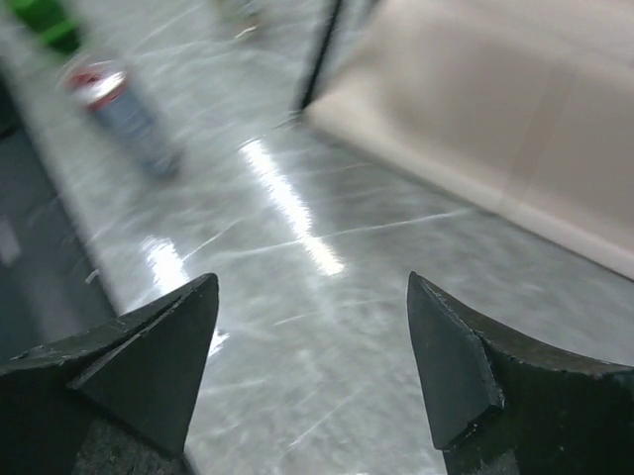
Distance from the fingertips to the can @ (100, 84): 27.7 centimetres.
